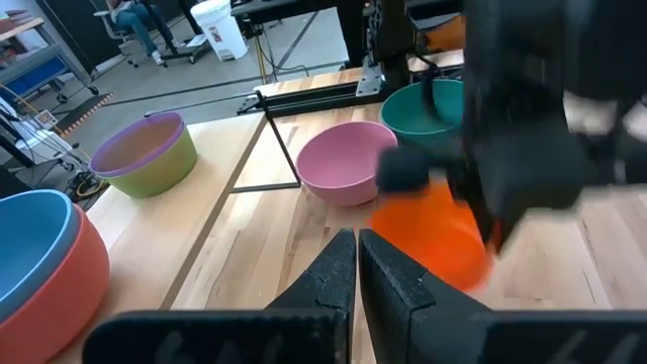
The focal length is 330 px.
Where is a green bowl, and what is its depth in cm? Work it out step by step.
Location: (152, 173)
Endpoints: (107, 181), (189, 134)
Size in the image = sqrt((189 - 107)**2 + (181 - 134)**2) = 95 px
Actual size ~ 10.3 cm
Depth = focal length * actual size / size in the image = 330 * 10.3 / 95 = 35.8 cm
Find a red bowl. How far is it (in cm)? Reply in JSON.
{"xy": [70, 288], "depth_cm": 22.9}
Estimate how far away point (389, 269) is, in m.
0.075
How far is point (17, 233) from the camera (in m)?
0.294
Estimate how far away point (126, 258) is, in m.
0.324
